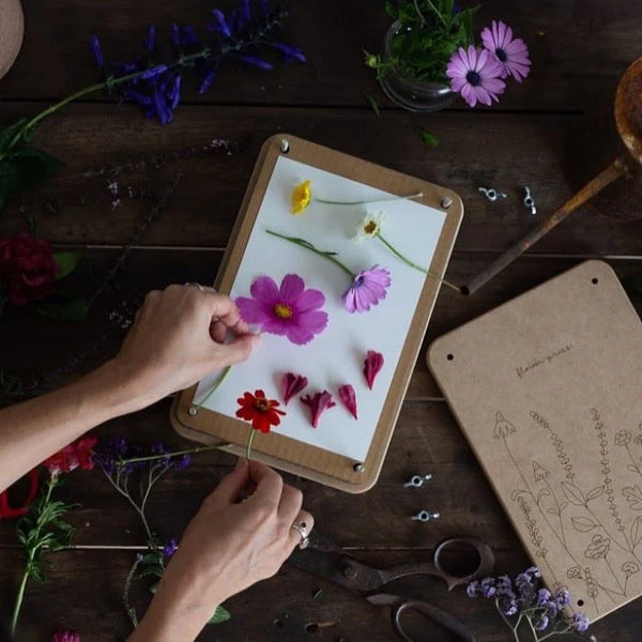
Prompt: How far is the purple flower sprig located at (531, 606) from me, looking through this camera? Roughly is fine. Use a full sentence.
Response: The purple flower sprig located at (531, 606) appears at a camera distance of 1.17 metres.

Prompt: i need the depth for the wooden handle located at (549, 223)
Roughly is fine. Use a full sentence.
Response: The wooden handle located at (549, 223) has a depth from the camera of 1.16 metres.

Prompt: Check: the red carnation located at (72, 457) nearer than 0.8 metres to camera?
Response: nope

